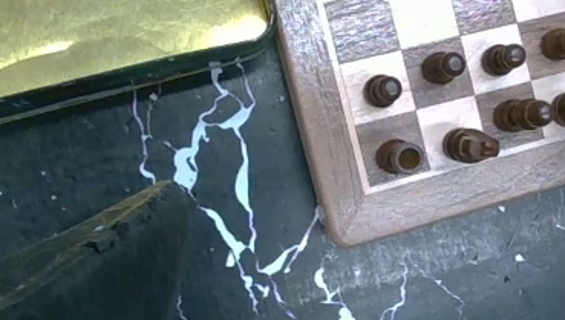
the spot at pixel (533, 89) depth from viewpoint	12in
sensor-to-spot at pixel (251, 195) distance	13in
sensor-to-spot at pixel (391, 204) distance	12in
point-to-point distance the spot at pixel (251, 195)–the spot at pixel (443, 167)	4in
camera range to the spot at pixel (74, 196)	13in
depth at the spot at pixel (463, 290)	13in
